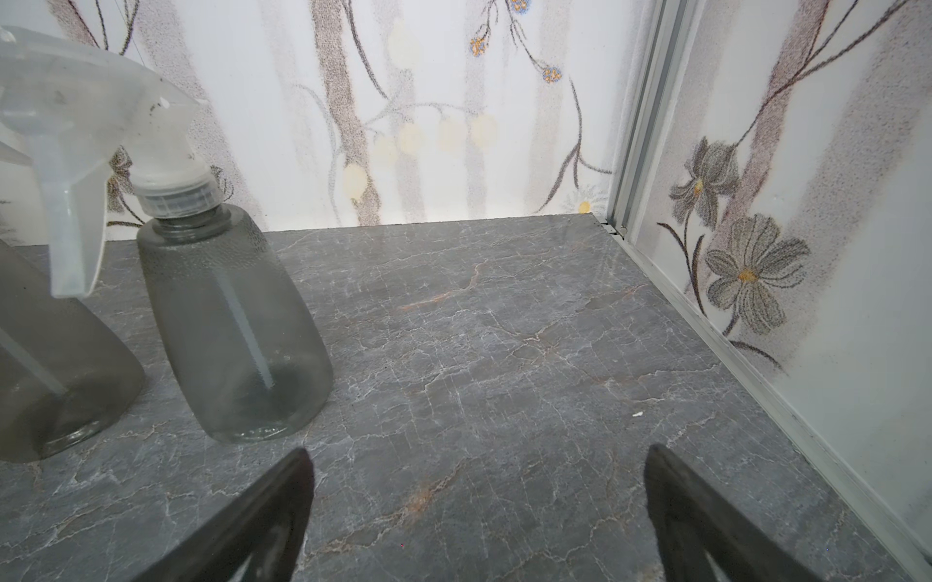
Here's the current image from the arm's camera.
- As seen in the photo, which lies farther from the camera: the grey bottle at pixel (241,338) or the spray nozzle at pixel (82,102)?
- the grey bottle
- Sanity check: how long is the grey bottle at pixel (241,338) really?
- roughly 14.2 centimeters
